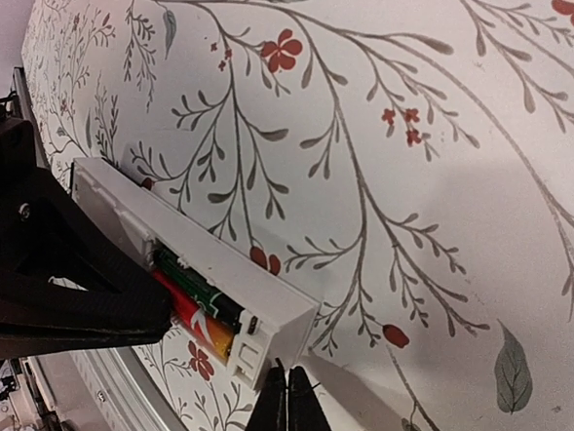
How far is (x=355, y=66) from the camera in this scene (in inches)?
3.31

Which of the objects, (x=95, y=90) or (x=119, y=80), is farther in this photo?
(x=95, y=90)

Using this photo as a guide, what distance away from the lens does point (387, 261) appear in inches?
3.34

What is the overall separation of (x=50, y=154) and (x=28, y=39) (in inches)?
12.27

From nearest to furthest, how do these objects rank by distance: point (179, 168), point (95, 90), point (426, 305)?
1. point (426, 305)
2. point (179, 168)
3. point (95, 90)

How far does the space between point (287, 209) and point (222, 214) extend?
0.029 meters

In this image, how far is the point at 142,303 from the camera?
3.79 inches

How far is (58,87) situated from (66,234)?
0.220m

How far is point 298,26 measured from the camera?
9.3 centimetres

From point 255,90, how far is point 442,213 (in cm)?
7.0

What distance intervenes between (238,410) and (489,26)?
16.2cm

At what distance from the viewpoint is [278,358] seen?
3.59 inches

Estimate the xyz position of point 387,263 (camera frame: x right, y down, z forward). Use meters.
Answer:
(0.027, 0.013, 0.085)

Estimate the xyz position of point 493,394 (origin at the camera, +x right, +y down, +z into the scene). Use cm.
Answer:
(5.5, 4.8, 6.8)

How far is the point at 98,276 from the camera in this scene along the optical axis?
10.7 centimetres

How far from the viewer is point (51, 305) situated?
78 mm

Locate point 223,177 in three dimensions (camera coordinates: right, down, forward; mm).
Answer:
(-23, -13, 117)

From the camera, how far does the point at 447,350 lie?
0.076 m

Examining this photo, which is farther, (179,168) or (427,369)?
(179,168)

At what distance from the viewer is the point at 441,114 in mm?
72

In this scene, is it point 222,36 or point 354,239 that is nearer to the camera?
point 354,239

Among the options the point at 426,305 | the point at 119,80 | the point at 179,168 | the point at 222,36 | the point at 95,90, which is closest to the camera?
the point at 426,305

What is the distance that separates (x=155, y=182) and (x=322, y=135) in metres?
0.088
